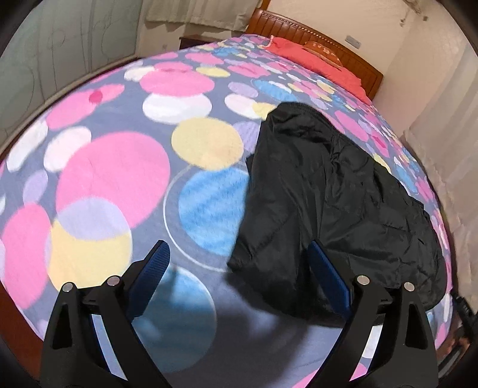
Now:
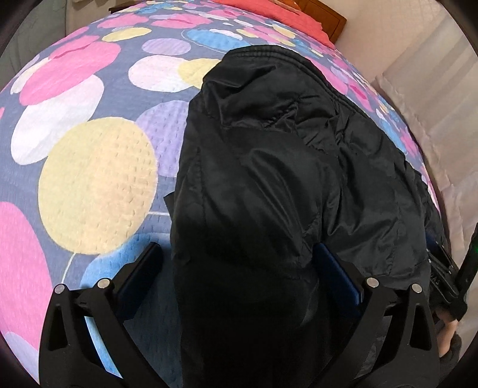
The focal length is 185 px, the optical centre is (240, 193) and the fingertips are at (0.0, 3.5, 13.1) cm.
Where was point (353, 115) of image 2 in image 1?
[347, 146]
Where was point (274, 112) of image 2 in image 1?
[296, 134]
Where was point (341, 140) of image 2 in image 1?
[336, 158]
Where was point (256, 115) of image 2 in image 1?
[287, 133]
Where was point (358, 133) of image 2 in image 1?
[349, 156]
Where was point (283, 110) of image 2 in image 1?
[300, 134]
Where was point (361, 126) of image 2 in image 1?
[353, 152]
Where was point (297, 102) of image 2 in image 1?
[308, 131]
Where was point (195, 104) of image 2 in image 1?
[263, 125]
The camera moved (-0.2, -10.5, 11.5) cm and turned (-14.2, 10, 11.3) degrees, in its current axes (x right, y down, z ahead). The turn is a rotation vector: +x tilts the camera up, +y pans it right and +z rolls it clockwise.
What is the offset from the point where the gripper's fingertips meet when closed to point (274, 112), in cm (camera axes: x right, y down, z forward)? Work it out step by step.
In image 1: (296, 134)
Lens distortion: too large to triangulate
Depth ≈ 13.7 cm
Right of the camera ≈ 2.7 cm
Down from the camera ≈ -6.5 cm
From the fingertips = (right, down, depth) - fingertips = (2.7, -6.5, 13.7) - (0.0, 3.5, 13.1) = (2.7, -10.0, 0.6) cm
Is that point where the fingertips would close? no
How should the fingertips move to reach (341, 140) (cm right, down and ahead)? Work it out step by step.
In image 1: (336, 158)
Lens distortion: too large to triangulate
Depth ≈ 15.5 cm
Right of the camera ≈ 9.9 cm
Down from the camera ≈ -5.2 cm
From the fingertips = (right, down, depth) - fingertips = (9.9, -5.2, 15.5) - (0.0, 3.5, 13.1) = (9.9, -8.7, 2.4) cm
Is that point where the fingertips would close? no
